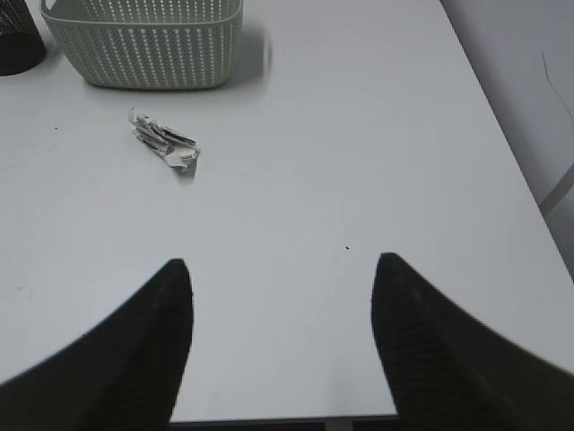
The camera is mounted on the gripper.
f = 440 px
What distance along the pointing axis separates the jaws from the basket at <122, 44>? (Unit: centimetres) About 37.3 centimetres along the axis.
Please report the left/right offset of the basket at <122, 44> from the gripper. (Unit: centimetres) Best guess: 15.5 centimetres to the left.
